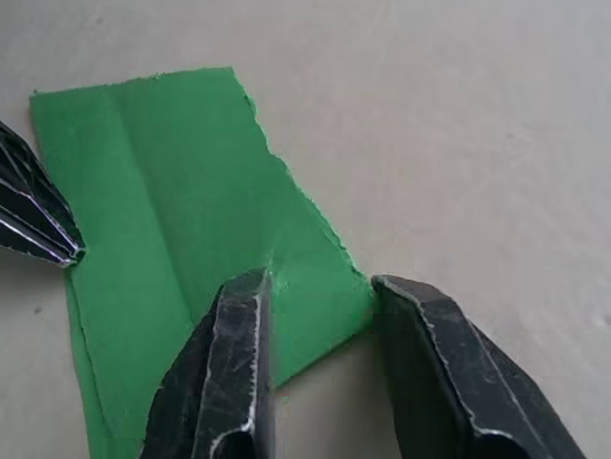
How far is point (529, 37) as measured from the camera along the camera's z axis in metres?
0.121

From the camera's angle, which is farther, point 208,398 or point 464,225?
point 464,225

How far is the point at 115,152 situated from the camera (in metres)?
0.158

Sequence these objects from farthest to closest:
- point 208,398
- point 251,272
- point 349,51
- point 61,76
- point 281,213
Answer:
1. point 61,76
2. point 349,51
3. point 281,213
4. point 251,272
5. point 208,398

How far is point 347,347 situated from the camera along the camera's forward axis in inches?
4.14

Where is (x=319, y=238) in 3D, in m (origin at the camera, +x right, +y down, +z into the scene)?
(0.003, 0.002, 0.118)

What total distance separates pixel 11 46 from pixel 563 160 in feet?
0.735

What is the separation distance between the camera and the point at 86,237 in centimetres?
14.6

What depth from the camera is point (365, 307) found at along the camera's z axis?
106 mm

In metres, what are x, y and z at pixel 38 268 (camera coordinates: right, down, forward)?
(-0.082, 0.012, 0.153)

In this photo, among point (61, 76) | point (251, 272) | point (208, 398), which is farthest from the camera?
point (61, 76)

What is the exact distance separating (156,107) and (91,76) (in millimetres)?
43

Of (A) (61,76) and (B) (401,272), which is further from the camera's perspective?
(A) (61,76)

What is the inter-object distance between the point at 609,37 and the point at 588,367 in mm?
72

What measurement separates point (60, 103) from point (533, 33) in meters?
0.156

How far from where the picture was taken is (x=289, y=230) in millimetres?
118

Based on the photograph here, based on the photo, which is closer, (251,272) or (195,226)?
(251,272)

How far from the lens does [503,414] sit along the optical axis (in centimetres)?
6.3

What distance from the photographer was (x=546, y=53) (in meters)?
0.117

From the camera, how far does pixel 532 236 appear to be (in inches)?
4.05

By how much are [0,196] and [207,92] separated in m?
0.065

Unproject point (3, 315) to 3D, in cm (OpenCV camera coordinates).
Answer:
(-9.1, 2.6, 15.0)
